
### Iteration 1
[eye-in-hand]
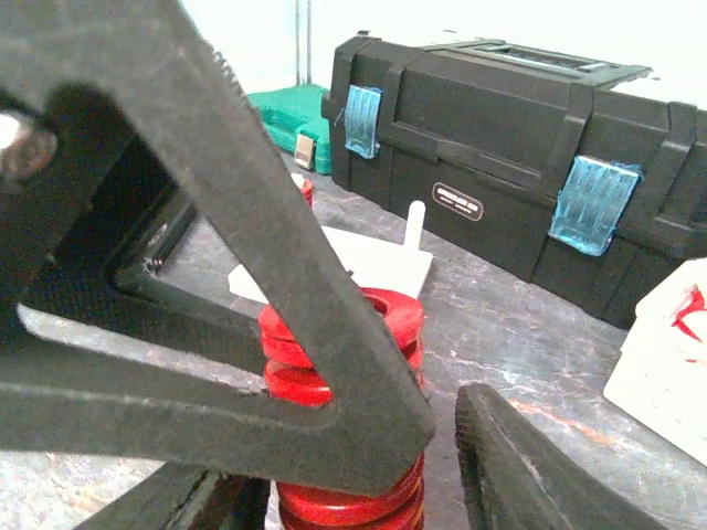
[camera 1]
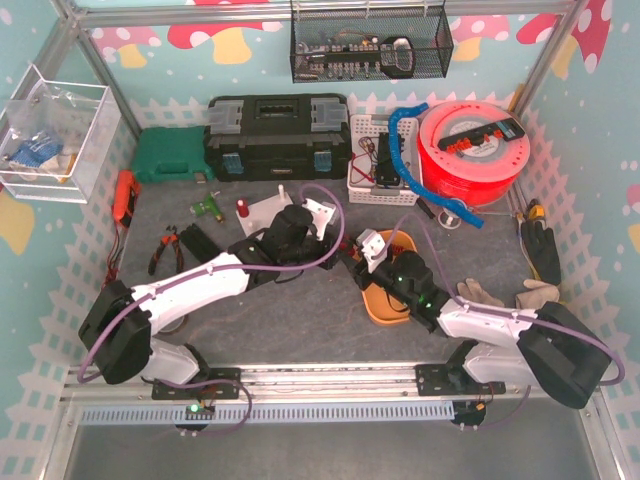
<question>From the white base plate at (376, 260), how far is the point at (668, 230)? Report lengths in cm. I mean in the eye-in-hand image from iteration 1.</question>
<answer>22.7 centimeters</answer>

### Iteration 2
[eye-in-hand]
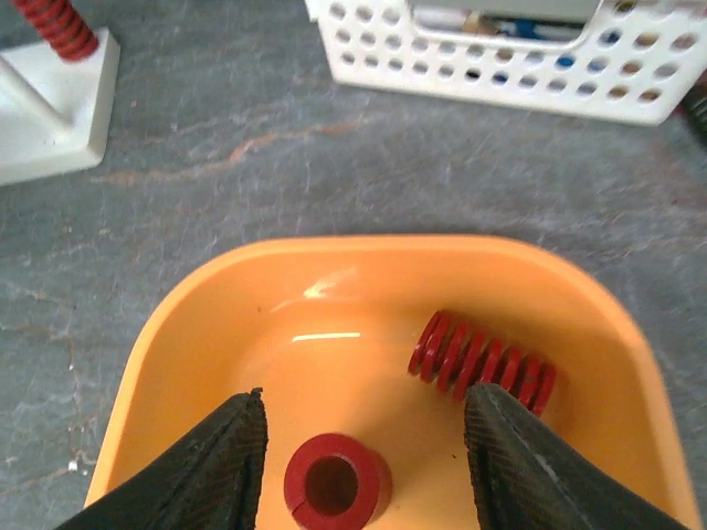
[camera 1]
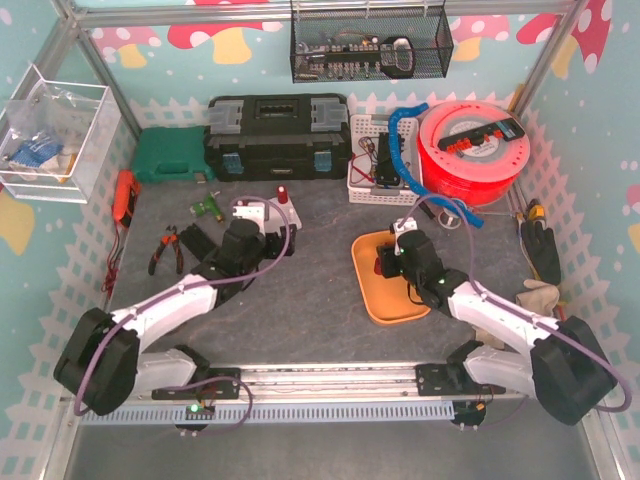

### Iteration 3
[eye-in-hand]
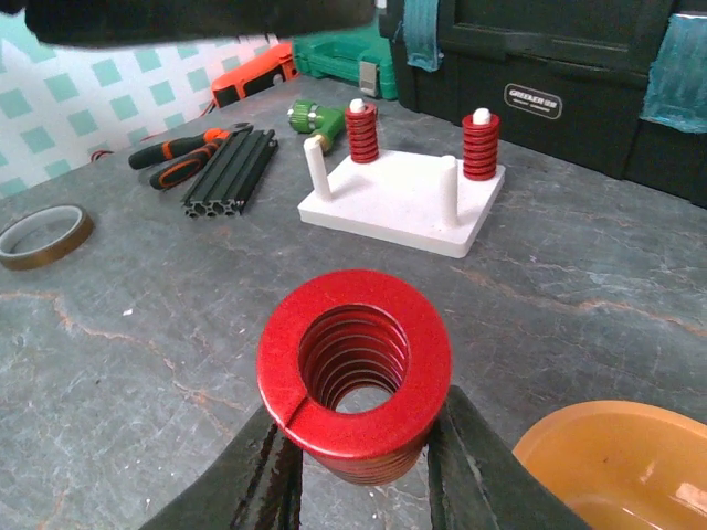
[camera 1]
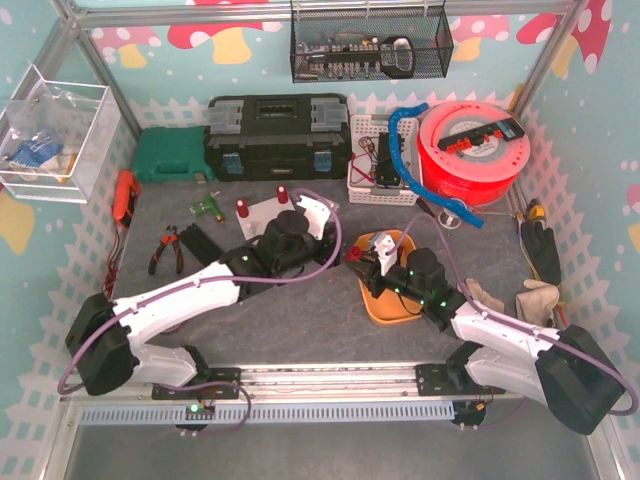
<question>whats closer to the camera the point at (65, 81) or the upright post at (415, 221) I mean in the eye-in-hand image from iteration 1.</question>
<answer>the point at (65, 81)</answer>
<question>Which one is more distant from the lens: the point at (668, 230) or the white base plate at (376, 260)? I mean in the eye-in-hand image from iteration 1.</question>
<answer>the white base plate at (376, 260)</answer>
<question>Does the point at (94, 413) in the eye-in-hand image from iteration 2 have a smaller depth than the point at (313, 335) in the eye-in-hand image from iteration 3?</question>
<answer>nope</answer>
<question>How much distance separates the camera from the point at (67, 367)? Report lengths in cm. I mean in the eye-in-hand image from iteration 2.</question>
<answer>21.4 centimeters</answer>
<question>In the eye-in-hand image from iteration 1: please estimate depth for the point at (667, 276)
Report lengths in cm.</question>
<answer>31.5 centimeters</answer>
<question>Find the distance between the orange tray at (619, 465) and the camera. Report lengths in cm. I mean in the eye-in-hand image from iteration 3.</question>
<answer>18.1 centimeters</answer>
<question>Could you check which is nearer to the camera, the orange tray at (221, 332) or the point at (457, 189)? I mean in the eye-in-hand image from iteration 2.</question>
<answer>the orange tray at (221, 332)</answer>
